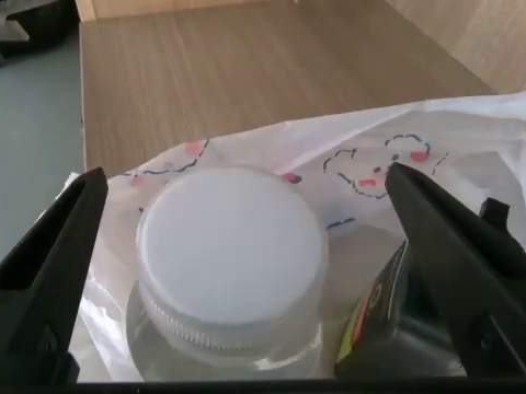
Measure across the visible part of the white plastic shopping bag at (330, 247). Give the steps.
Actual size ~ 14.5 cm
Edge pixels: (312, 118), (342, 324)
Size in the image = sqrt((342 - 312)**2 + (324 - 118)**2) = 208 px
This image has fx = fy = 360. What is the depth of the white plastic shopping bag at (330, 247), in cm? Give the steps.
Distance from the camera = focal length * actual size / size in the image = 360 * 14.5 / 208 = 25.1 cm
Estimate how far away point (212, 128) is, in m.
0.386
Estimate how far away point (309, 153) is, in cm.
23.8
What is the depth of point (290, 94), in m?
0.424
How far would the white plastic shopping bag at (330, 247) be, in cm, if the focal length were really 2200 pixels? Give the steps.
Distance from the camera = focal length * actual size / size in the image = 2200 * 14.5 / 208 = 153.4 cm
